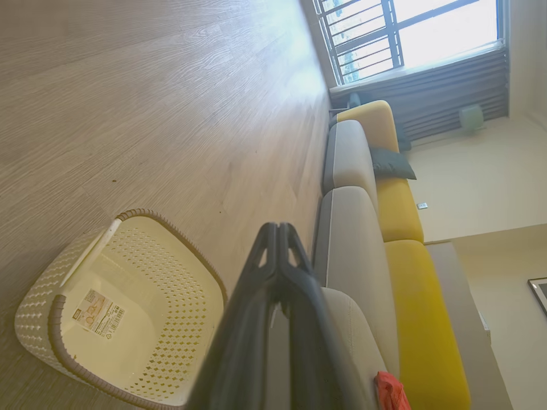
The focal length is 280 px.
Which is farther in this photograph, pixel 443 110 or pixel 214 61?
pixel 443 110

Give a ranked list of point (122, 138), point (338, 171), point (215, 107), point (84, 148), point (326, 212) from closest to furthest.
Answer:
point (84, 148)
point (122, 138)
point (215, 107)
point (326, 212)
point (338, 171)

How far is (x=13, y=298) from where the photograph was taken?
1.294 ft

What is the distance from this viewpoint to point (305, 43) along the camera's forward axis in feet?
9.431

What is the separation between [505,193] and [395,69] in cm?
210.1

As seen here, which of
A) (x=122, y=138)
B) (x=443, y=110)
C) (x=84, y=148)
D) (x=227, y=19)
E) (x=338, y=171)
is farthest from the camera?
(x=443, y=110)

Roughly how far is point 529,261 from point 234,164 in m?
2.818

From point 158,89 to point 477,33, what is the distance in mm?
4327

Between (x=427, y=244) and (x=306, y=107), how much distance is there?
5.399 feet

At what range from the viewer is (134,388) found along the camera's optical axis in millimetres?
489

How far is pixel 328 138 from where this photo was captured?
112.78 inches

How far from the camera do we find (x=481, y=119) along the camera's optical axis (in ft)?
11.081

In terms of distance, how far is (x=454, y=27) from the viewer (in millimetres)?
3342

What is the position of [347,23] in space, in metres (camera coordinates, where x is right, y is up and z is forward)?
(0.968, 2.380, 3.514)

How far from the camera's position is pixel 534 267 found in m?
2.275

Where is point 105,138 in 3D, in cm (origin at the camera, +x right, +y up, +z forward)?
(-34.8, 13.9, 58.2)

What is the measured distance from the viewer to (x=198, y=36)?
988 millimetres

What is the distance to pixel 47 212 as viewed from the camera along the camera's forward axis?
459mm

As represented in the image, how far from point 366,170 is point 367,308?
4.149ft

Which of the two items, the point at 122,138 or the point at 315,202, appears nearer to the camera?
the point at 122,138

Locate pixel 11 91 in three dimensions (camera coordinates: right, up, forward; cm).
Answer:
(-42.3, 18.3, 44.2)

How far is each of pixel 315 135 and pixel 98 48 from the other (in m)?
1.955
